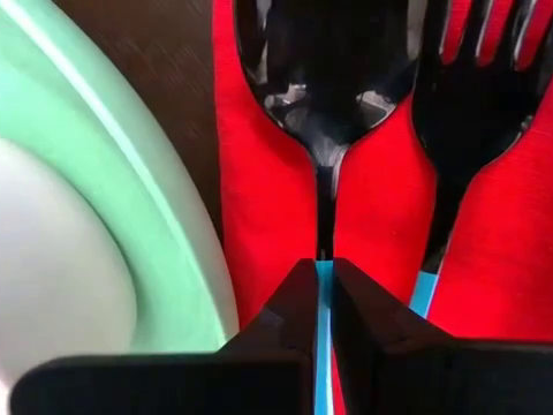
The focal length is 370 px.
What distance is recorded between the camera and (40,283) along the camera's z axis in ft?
0.331

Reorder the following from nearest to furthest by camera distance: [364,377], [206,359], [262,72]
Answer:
[206,359] < [364,377] < [262,72]

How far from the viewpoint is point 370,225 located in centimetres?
10.3

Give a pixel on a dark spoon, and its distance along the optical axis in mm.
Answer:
(325, 80), 87 mm

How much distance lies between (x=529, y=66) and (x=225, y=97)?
0.248ft

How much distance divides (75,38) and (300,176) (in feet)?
0.217

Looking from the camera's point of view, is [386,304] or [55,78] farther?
[55,78]

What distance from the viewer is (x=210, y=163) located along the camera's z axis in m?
0.129

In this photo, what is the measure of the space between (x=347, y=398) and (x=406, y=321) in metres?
0.026

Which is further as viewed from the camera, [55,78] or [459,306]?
[55,78]

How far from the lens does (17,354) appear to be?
9.1 cm

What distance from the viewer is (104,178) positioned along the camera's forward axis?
0.135 meters

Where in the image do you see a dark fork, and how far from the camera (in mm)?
(485, 80), 78 mm

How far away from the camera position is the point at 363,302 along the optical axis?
0.074 metres

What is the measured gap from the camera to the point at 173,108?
0.126 meters

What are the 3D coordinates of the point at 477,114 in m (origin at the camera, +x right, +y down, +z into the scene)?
(0.044, -0.020, 0.081)

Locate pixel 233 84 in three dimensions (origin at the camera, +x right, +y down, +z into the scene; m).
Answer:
(-0.012, -0.035, 0.107)

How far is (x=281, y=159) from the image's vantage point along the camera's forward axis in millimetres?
110

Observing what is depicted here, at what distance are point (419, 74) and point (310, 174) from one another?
0.039 metres
